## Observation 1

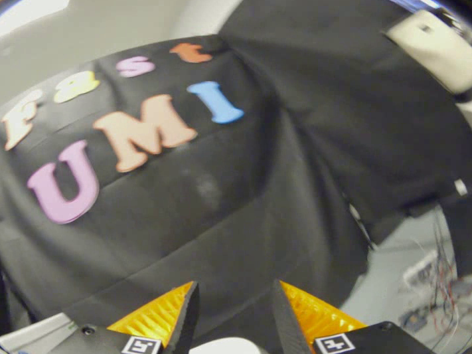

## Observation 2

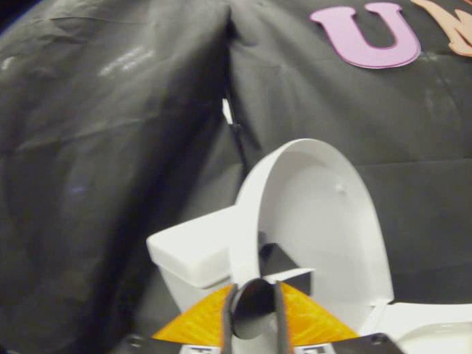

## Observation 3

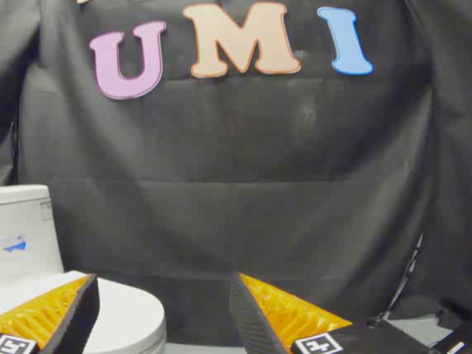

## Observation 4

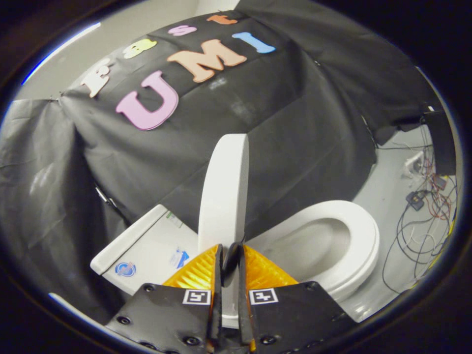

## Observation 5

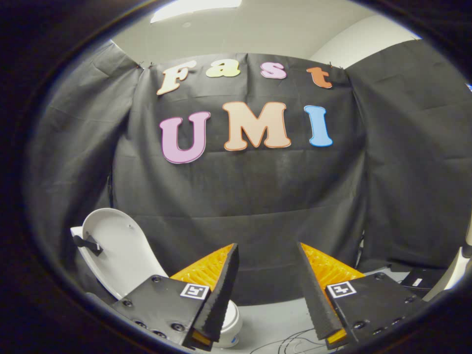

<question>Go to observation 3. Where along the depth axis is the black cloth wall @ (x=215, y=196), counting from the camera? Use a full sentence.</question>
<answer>In camera coordinates, the black cloth wall @ (x=215, y=196) has a depth of 31.6 in.</answer>
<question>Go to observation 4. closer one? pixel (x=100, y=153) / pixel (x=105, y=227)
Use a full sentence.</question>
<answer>Of pixel (x=100, y=153) and pixel (x=105, y=227), the camera is closer to pixel (x=105, y=227).</answer>
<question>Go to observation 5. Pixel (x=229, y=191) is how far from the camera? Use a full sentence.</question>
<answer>The photo places pixel (x=229, y=191) at a depth of 29.3 in.</answer>
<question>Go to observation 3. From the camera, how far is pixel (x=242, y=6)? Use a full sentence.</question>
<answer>Seen from the camera, pixel (x=242, y=6) lies at a depth of 28.5 in.</answer>
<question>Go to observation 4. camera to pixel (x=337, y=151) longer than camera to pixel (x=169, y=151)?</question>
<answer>Yes.</answer>
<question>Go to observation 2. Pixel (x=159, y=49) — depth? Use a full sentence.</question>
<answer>The estimated depth of pixel (x=159, y=49) from the camera is 18.5 in.</answer>
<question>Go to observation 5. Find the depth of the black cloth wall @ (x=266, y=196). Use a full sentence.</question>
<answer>The black cloth wall @ (x=266, y=196) has a depth from the camera of 28.9 in.</answer>
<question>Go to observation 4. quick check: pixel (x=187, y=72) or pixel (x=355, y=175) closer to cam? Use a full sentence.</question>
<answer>For pixel (x=187, y=72) versus pixel (x=355, y=175), closer to the camera is pixel (x=187, y=72).</answer>
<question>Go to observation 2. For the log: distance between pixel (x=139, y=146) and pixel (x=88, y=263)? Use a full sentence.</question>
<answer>The segment joining pixel (x=139, y=146) and pixel (x=88, y=263) has a length of 11.4 in.</answer>
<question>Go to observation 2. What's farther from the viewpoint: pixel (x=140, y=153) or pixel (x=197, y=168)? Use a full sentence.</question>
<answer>From the camera's viewpoint, the farther of pixel (x=140, y=153) and pixel (x=197, y=168) is pixel (x=197, y=168).</answer>
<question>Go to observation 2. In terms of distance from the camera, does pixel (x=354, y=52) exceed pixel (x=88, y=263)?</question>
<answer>Yes.</answer>
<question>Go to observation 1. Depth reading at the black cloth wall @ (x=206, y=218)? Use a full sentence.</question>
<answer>Looking through the camera, the black cloth wall @ (x=206, y=218) is about 28.5 in away.</answer>
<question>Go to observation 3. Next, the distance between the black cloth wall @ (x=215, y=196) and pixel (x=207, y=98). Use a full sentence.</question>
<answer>Pixel (x=207, y=98) lies at a distance from the black cloth wall @ (x=215, y=196) of about 13.2 in.</answer>
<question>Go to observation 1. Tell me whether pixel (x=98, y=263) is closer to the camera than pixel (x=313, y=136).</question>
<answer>Yes.</answer>
